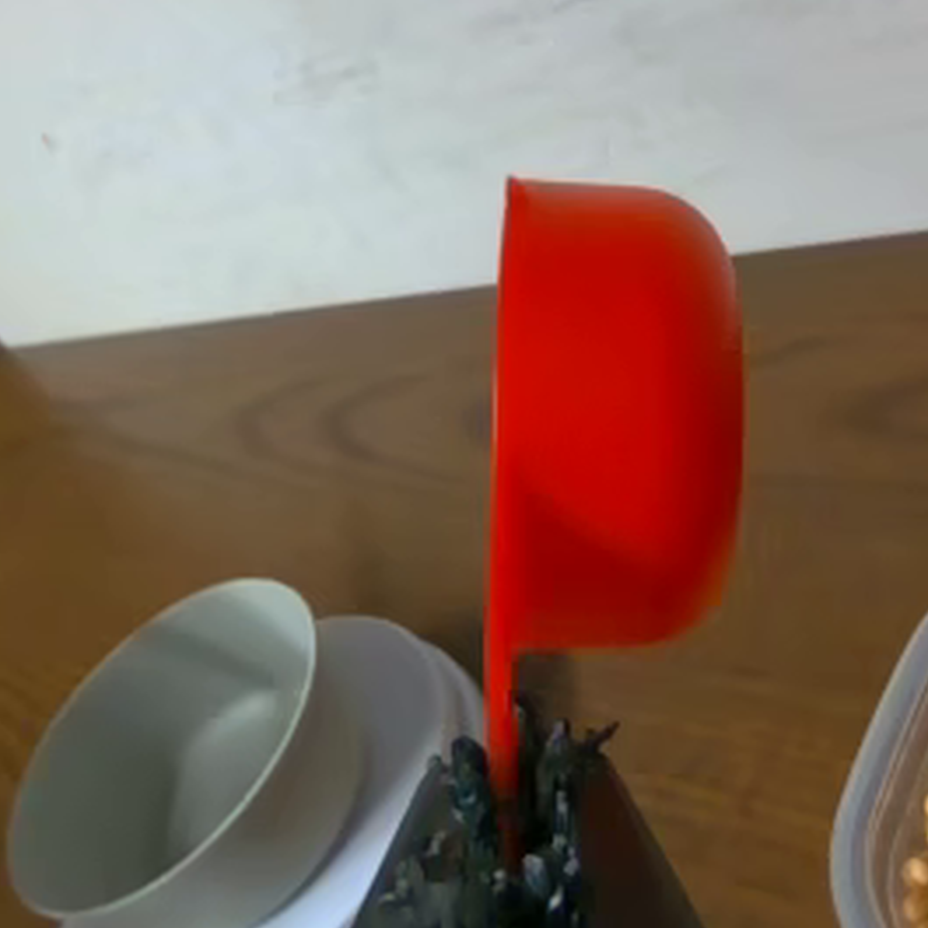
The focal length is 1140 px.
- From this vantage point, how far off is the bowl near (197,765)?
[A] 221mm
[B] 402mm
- B
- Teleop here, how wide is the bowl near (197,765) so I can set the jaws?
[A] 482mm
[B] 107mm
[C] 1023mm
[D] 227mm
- B
